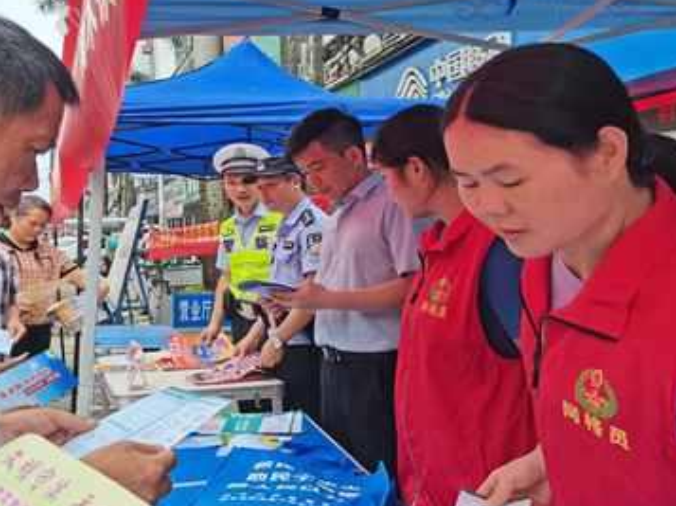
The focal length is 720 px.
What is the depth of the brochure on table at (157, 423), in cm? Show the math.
Edges: (76, 457), (209, 395)
Physical span: about 26.0 cm
Span in pixels = sqrt((209 - 76)^2 + (457 - 395)^2) = 147 px
Distance = focal length * physical span / span in pixels = 720 * 26.0 / 147 = 127.3 cm
